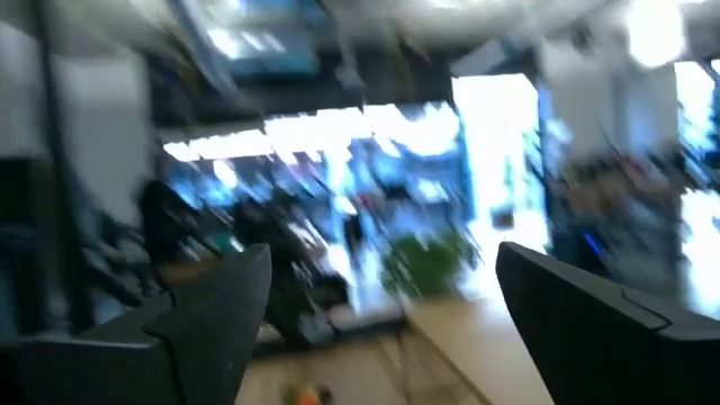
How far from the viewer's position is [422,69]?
11.340ft

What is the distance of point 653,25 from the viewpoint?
8.719 feet

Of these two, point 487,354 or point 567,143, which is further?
point 567,143

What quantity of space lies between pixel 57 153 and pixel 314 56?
81.78 inches

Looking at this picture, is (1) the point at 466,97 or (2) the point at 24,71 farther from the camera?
(1) the point at 466,97

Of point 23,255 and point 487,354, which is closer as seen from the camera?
point 487,354

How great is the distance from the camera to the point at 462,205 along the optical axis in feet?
11.715

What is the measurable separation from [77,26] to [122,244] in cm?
151.0

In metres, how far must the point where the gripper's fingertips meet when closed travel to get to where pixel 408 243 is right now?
0.590

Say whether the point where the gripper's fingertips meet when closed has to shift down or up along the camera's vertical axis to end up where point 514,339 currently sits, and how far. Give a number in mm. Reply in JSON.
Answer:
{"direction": "down", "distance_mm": 133}

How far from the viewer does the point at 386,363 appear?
2.163 ft

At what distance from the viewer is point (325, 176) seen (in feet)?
11.033

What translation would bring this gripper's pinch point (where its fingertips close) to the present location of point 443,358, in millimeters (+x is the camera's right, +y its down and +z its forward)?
(83, 150, 284)

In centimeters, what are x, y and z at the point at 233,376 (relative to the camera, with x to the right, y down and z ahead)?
(-2.8, 3.9, 8.1)

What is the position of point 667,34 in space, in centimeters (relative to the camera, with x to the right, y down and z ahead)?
(225.1, -121.1, 262.5)

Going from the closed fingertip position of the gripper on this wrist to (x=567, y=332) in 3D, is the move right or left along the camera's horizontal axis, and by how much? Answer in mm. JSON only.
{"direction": "right", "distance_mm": 35}

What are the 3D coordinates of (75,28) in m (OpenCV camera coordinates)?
(-1.887, -1.161, 2.430)

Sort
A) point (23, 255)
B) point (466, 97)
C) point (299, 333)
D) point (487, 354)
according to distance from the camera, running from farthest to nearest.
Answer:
1. point (466, 97)
2. point (23, 255)
3. point (299, 333)
4. point (487, 354)

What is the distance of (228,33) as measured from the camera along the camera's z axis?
2834 millimetres

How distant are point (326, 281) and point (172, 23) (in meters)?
2.779

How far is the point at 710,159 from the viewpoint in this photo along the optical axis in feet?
8.629

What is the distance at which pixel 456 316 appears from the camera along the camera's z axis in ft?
1.567

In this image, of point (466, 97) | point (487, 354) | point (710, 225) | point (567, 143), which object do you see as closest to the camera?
point (487, 354)

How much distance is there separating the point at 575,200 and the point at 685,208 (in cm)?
73.3

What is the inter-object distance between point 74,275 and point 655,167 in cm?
416.8

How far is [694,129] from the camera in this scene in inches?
105.14

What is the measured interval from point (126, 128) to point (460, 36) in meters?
2.853
